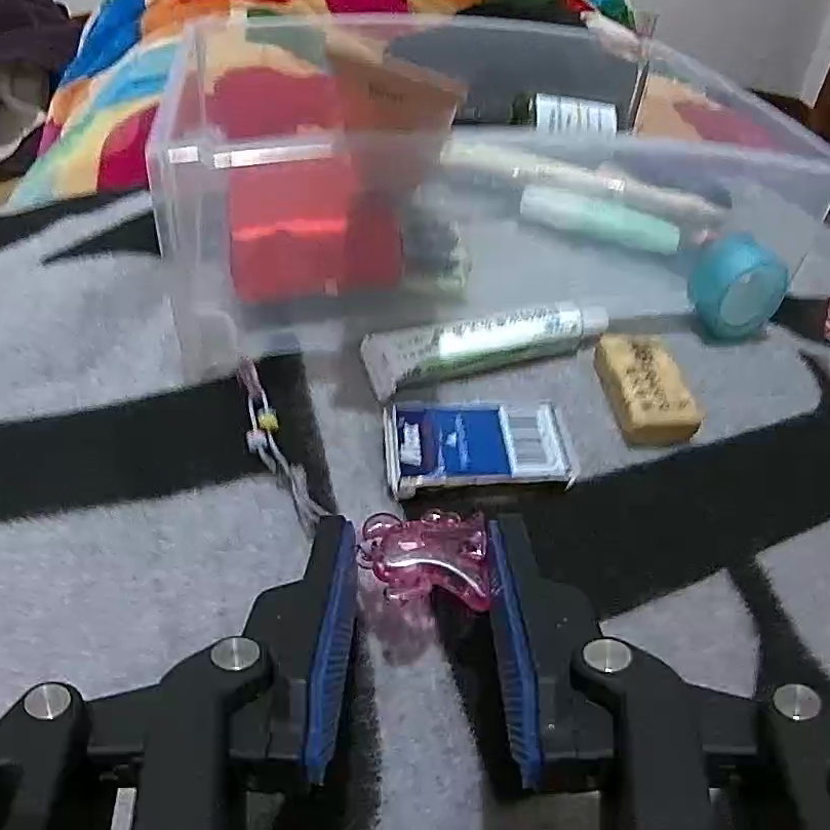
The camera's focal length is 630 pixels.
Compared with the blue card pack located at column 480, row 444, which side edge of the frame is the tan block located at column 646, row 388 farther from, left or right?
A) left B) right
A)
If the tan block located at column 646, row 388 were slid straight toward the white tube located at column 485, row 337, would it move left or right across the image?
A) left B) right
A)
